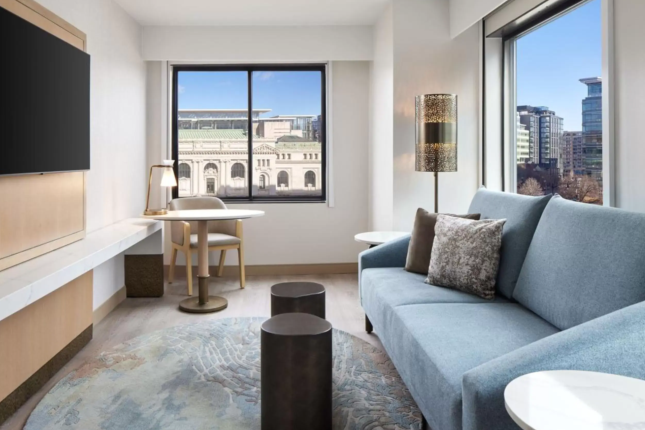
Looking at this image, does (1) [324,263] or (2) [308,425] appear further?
(1) [324,263]

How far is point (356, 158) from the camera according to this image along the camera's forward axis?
543cm

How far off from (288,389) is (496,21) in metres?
3.23

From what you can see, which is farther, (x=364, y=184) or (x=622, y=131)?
(x=364, y=184)

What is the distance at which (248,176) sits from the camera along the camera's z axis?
5.47 meters

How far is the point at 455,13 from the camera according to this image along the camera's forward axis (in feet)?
13.7

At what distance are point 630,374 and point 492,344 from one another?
51 centimetres

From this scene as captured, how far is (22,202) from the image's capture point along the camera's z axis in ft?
8.15

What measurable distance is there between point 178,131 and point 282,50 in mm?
1389

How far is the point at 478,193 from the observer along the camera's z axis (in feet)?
11.2

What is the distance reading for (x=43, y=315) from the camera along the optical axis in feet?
8.96

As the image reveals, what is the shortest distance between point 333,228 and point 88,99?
2.88 metres

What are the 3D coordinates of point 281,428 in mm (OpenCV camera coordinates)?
(-164, 857, 2088)

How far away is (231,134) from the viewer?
18.0ft

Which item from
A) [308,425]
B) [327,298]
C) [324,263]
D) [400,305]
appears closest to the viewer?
[308,425]

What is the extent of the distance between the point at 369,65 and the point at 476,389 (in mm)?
4406

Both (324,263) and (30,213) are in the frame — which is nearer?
(30,213)

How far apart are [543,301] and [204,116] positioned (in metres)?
4.10

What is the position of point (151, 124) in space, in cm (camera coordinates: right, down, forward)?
(-174, -92, 516)

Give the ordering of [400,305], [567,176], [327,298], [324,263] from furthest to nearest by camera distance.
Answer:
1. [324,263]
2. [327,298]
3. [567,176]
4. [400,305]

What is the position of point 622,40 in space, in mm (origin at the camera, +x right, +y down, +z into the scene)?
(1423, -832, 2503)

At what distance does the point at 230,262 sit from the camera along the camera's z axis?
537 cm

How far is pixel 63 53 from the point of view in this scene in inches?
112
